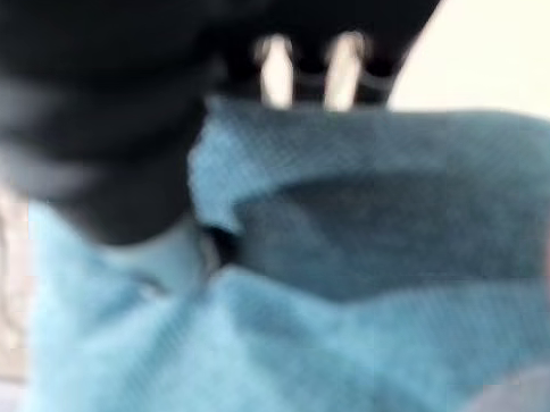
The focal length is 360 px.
(1) How much greater is the camera distance to the point at (117,375) than to the point at (298,16)? (Unit: m)
Solution: Around 0.030 m, I think.
(2) In three-dimensional space, how far apart are the point at (232,370) and the point at (193,76)? (Unit: m)
Solution: Roughly 0.075 m.
(3) Depth to the point at (444,200), please. (Unit: m)
Solution: About 0.095 m from the camera.
